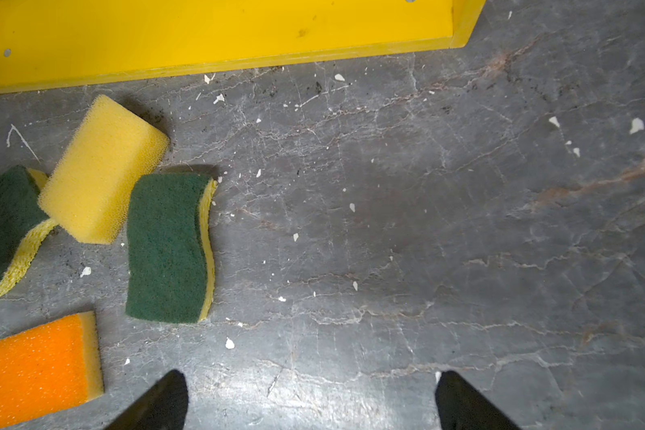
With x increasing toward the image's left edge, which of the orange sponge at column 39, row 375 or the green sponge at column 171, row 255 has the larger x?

the orange sponge

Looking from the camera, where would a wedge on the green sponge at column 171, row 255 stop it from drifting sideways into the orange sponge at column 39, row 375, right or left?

left

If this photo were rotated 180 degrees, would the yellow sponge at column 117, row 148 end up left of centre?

no

